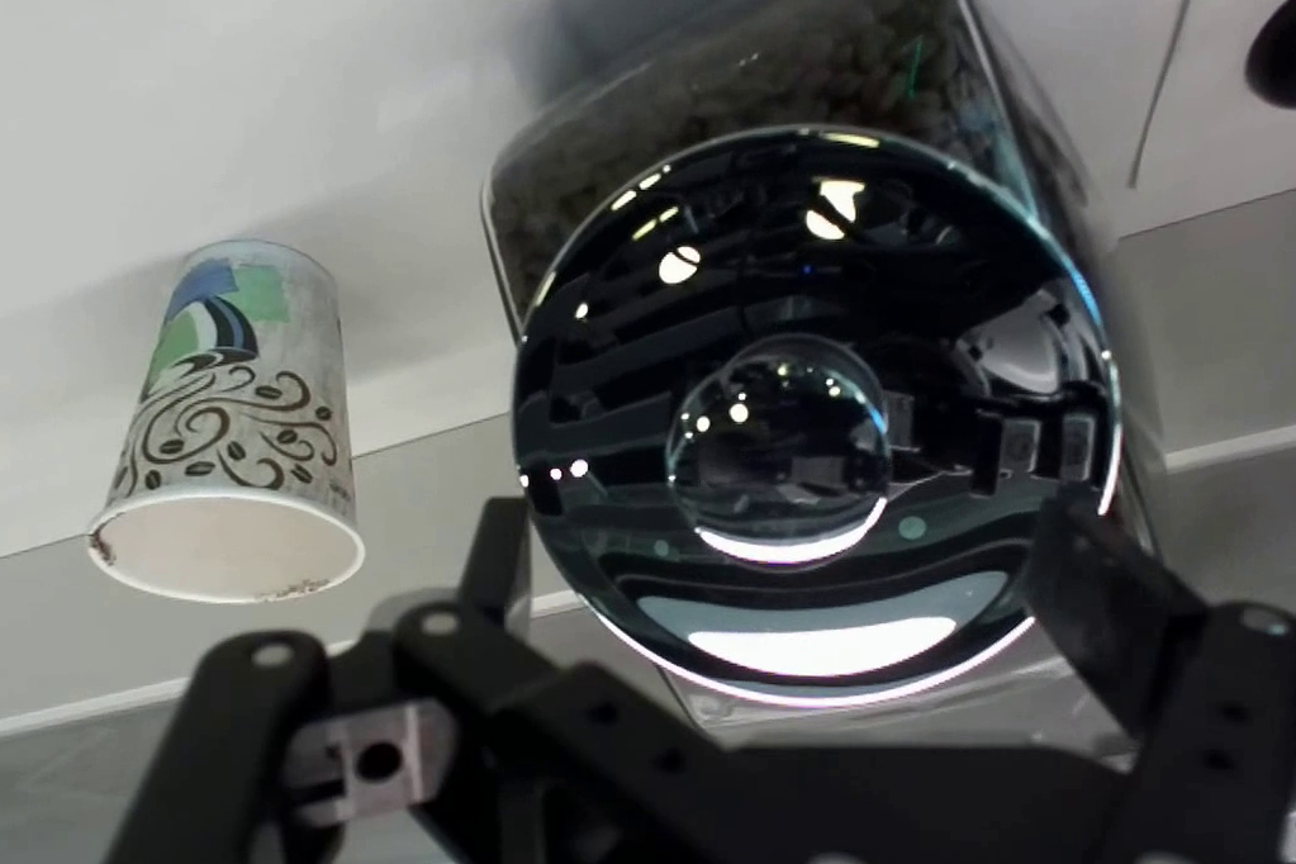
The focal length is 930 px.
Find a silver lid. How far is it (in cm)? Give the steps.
Position in the image: (817, 414)
Edge pixels: (729, 137), (901, 684)
Size in the image = √((901 - 729)² + (684 - 137)²) = 573 px
Actual size ≈ 11.9 cm
Depth = focal length × actual size / size in the image = 930 × 11.9 / 573 = 19.3 cm
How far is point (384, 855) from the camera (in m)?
0.416
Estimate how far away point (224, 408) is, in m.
0.300
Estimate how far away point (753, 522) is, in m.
0.191
